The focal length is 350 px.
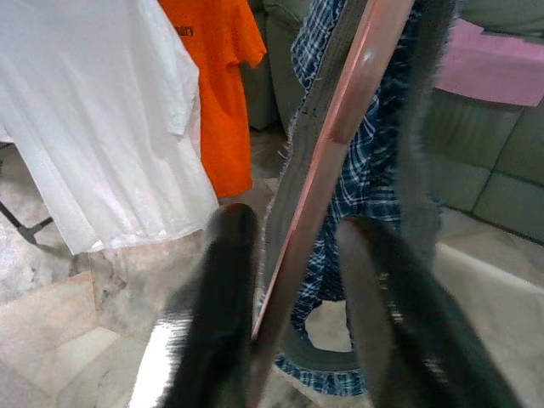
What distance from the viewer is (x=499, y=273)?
35.91 inches

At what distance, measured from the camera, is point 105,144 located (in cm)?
78.9

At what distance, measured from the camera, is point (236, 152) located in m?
0.98

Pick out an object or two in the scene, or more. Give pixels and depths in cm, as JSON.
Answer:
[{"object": "bar", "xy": [327, 153], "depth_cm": 9.1}]

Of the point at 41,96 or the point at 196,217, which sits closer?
the point at 41,96

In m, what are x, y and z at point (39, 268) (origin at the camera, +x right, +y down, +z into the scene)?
(-0.711, 0.192, 1.034)

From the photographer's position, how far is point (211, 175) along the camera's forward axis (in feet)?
3.30

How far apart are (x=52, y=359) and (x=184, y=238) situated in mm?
442

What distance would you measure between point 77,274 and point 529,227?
1294 mm

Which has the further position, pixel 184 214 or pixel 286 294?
pixel 184 214

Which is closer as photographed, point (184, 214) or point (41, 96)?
point (41, 96)

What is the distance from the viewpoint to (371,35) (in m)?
0.08

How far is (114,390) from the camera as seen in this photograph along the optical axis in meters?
0.77

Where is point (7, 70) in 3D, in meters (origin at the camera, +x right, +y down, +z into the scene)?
(-0.530, -0.267, 0.678)

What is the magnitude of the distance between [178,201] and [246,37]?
443mm

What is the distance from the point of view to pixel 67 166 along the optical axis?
0.80 metres

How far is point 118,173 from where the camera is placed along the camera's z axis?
83.7cm

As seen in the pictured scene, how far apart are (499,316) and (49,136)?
3.732ft
